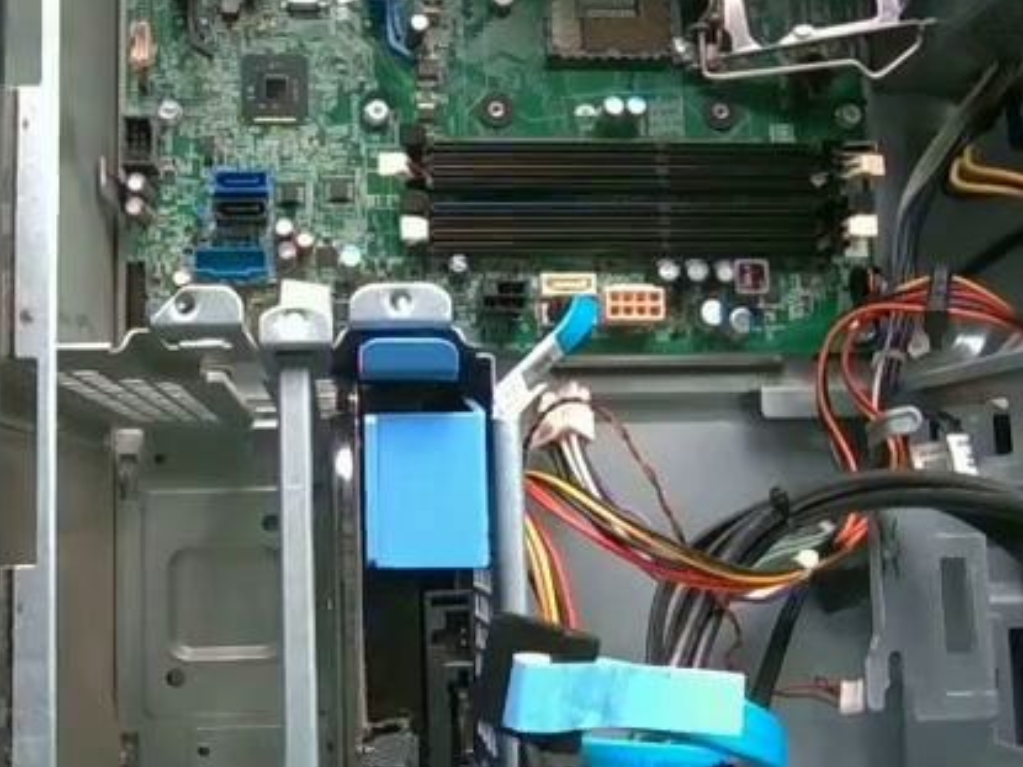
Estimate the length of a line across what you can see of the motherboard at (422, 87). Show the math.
Real size ≈ 24.5 cm
Endpoints: (124, 87), (861, 87)
Size in the image = 861 - 124 = 737 px
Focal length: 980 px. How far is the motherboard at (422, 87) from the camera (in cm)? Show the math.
Depth = focal length · real size / size in the image = 980 · 24.5 / 737 = 32.6 cm
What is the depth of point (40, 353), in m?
0.154
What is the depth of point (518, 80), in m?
0.321
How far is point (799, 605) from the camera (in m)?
0.323
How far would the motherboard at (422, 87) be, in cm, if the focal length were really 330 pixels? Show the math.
Depth = focal length · real size / size in the image = 330 · 24.5 / 737 = 11.0 cm
